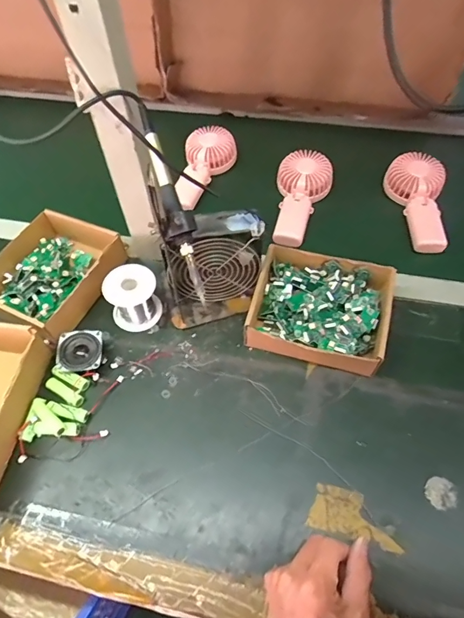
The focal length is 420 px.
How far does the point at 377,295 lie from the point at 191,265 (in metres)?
0.260

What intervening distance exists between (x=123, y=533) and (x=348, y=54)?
28.14 inches

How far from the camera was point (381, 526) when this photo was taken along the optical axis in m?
0.422

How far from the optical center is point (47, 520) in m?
0.435

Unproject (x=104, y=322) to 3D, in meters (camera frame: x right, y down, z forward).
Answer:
(-0.168, 0.018, 0.554)

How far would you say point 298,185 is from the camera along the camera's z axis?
65.8 centimetres

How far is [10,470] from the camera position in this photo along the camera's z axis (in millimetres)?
462

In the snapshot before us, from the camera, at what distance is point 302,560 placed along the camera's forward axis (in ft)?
1.202

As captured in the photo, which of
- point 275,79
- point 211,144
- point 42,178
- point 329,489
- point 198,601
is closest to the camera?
point 198,601

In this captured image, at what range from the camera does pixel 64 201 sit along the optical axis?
40.57 inches

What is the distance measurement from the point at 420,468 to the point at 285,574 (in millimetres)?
190

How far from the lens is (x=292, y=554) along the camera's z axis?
1.361 feet

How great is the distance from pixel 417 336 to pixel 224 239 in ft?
0.899

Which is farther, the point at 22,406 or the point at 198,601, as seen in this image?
the point at 22,406

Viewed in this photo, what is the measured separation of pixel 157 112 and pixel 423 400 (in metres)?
0.702

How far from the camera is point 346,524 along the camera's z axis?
425 millimetres

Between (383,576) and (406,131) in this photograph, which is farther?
(406,131)

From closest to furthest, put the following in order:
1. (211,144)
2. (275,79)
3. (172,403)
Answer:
1. (172,403)
2. (211,144)
3. (275,79)

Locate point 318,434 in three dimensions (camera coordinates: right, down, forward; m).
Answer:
(0.097, 0.141, 0.471)

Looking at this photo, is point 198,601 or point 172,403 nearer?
point 198,601

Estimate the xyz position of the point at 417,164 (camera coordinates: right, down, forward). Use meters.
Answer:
(0.284, -0.221, 0.644)

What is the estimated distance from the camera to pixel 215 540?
42.5 cm

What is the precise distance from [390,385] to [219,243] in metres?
0.263
